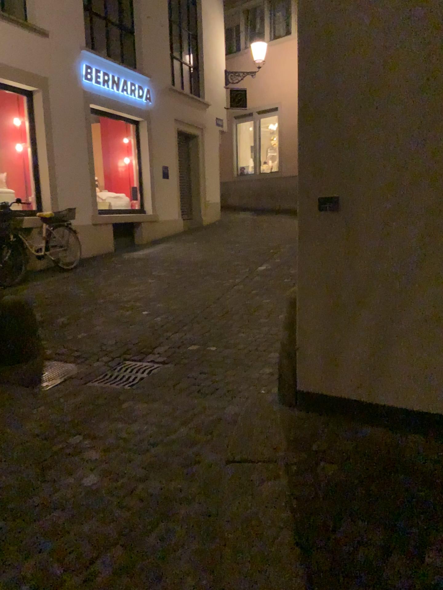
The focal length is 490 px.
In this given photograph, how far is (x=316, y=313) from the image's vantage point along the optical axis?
268cm

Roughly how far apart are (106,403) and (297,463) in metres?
1.46

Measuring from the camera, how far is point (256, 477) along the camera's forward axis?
2.21m

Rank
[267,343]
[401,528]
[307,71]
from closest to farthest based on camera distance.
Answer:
[401,528], [307,71], [267,343]

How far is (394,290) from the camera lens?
8.02ft

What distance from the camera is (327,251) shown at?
102 inches

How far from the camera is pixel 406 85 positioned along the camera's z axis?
227 cm

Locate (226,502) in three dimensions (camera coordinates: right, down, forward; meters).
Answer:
(0.02, 0.90, 2.06)

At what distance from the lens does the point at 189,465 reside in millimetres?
2395

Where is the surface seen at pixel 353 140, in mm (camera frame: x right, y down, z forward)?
(658, -735, 2438)

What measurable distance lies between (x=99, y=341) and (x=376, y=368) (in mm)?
2738

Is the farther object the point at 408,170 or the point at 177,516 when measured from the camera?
the point at 408,170

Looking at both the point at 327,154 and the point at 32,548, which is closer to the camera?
the point at 32,548

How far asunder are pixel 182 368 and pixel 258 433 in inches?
49.7

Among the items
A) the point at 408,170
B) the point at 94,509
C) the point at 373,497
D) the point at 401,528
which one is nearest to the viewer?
the point at 401,528

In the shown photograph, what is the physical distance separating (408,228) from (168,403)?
179cm

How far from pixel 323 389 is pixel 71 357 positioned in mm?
2321

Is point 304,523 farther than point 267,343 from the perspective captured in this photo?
No

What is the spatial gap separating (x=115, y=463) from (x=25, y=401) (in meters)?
1.20

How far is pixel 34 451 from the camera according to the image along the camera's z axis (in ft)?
8.65

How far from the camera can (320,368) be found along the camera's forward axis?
8.90 ft

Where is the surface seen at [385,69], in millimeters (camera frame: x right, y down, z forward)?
(777, -1035, 2314)

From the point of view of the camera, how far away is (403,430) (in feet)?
8.16
